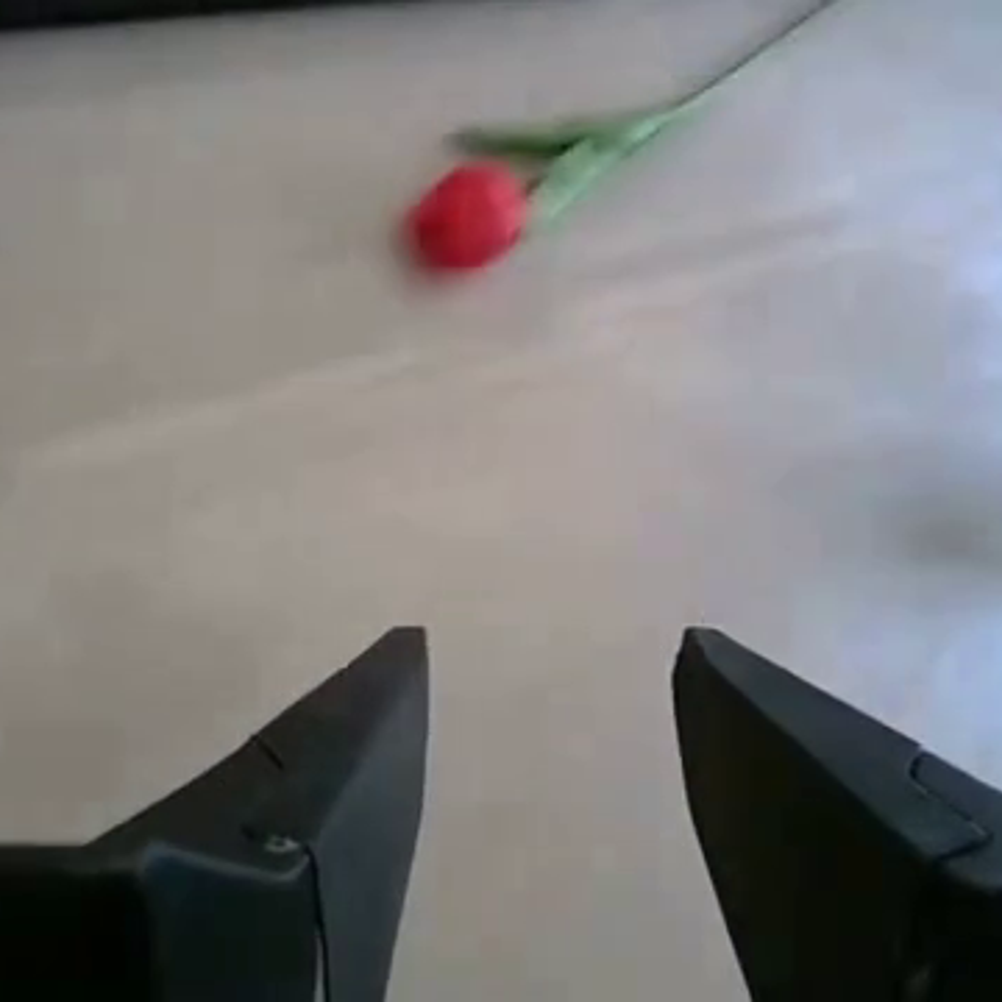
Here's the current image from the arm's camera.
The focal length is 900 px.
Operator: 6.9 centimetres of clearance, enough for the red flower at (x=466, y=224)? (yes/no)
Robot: yes
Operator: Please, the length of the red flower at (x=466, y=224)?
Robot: 5.1 centimetres
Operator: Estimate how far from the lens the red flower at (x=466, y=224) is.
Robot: 34.1 centimetres
